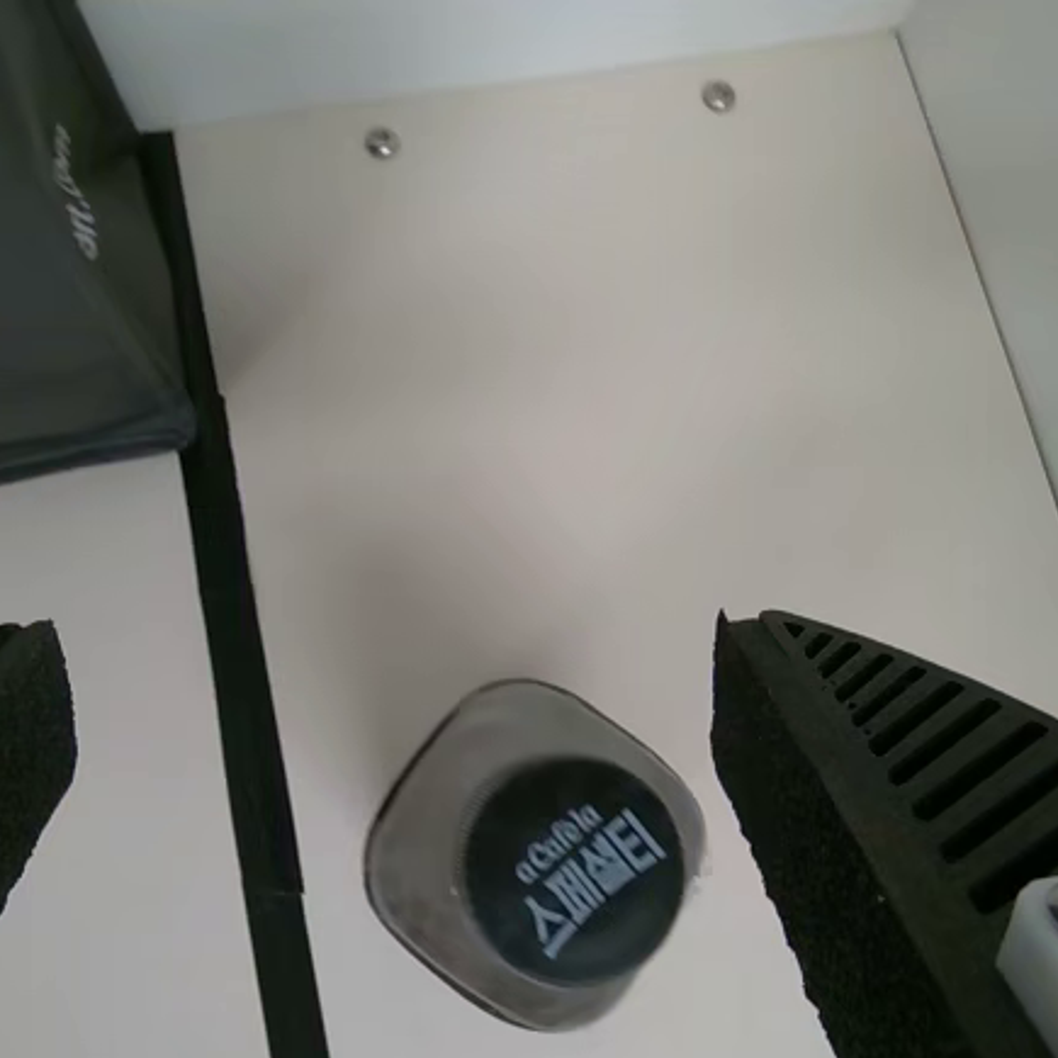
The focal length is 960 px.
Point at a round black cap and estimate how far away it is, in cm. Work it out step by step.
Position in the image: (575, 874)
Opposite edges: (494, 791), (653, 949)
Apparent size = sqrt((653 - 494)**2 + (949 - 791)**2) = 224 px
Actual size ~ 3.9 cm
Distance = focal length * actual size / apparent size = 960 * 3.9 / 224 = 16.7 cm
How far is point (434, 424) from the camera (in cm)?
35.5
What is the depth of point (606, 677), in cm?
33.8
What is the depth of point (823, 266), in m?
0.38
